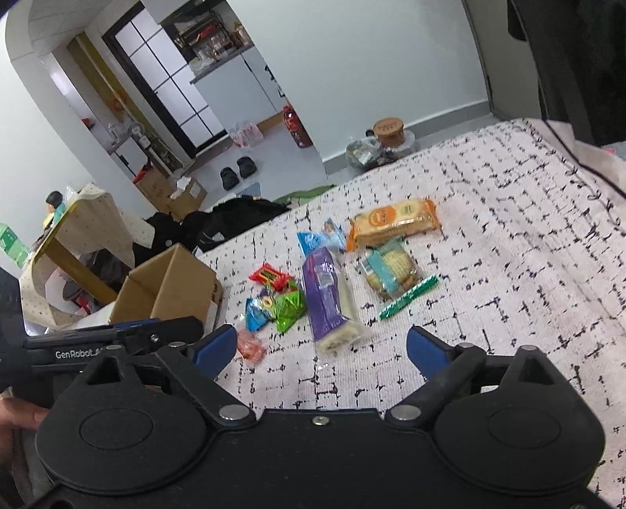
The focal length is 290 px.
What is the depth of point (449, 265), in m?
0.27
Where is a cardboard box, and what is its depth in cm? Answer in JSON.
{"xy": [172, 285], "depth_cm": 33.2}
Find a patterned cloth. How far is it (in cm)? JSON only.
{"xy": [527, 259], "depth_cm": 20.8}
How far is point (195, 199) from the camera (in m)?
1.91
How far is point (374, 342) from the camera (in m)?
0.26
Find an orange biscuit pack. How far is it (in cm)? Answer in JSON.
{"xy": [407, 218], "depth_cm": 29.8}
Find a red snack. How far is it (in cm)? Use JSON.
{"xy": [266, 274], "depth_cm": 37.7}
